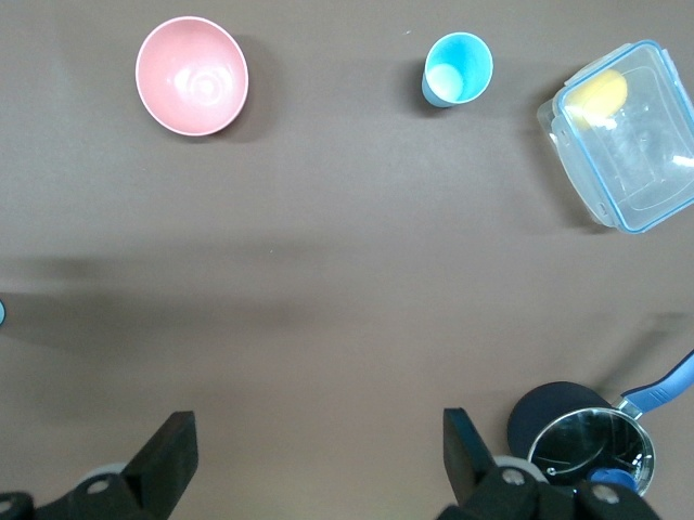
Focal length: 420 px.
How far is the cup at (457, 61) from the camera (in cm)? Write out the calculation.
Real size ≈ 8.9 cm
Endpoints: (457, 33), (457, 104)
Apparent size = 104 - 33 = 71 px
Depth = focal length * real size / apparent size = 420 * 8.9 / 71 = 52.6 cm
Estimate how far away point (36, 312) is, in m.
0.60
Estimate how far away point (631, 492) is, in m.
0.10
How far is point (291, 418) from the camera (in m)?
0.63
